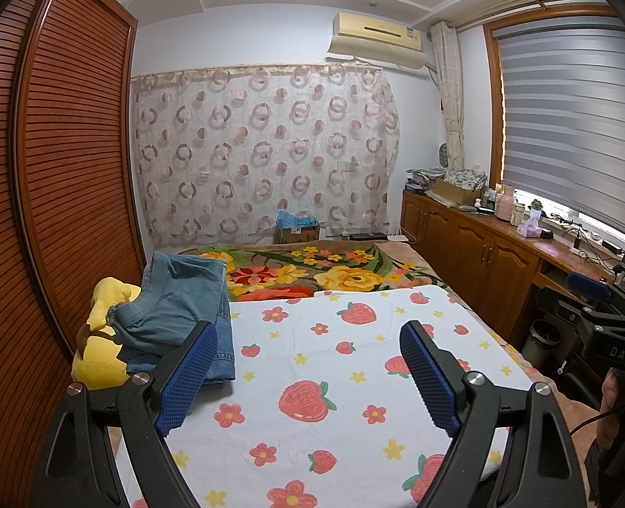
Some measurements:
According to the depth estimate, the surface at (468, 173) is 1.69 m from the camera.
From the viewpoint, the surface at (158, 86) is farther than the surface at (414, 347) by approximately 1.39 m.
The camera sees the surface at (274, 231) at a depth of 2.09 m.
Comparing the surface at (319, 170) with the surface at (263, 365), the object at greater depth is the surface at (319, 170).
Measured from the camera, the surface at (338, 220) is 2.13 m away.
